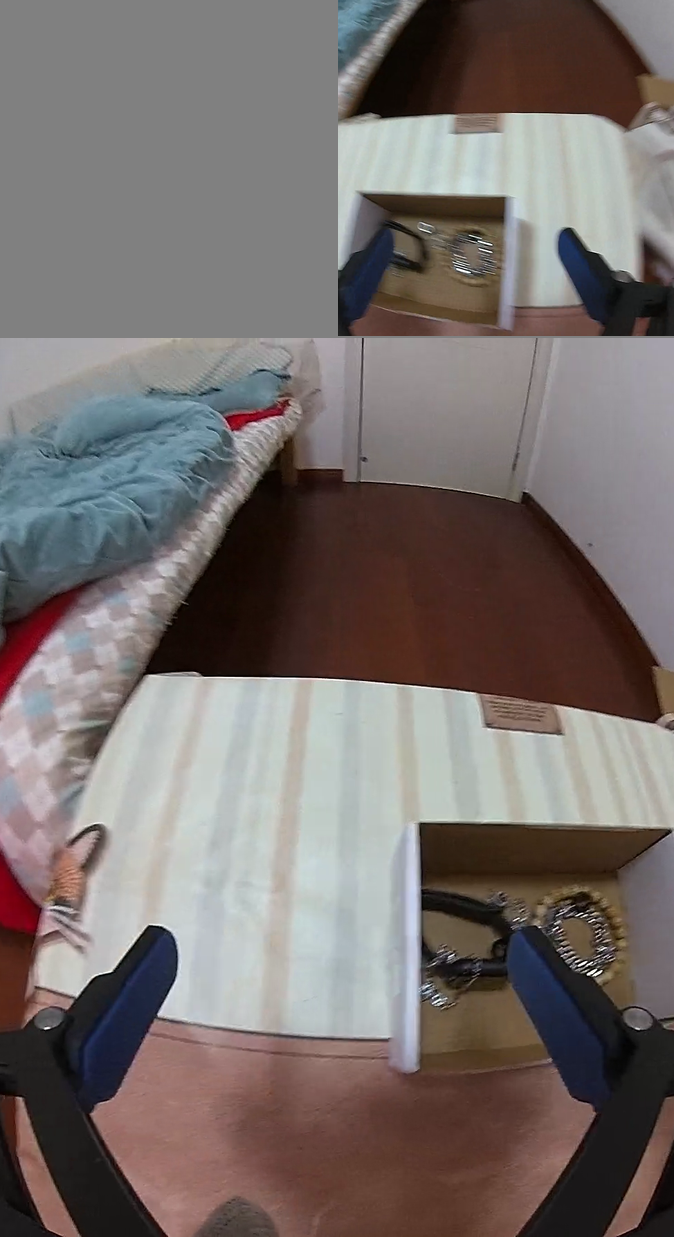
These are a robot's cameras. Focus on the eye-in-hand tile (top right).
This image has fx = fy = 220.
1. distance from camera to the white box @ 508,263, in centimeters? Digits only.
17.5
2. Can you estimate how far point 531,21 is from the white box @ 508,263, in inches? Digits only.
62.2
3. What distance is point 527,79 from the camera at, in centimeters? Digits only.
101.0
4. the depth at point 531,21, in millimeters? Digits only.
1307
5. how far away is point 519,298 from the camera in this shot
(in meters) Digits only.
0.220
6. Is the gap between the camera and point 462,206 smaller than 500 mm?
Yes
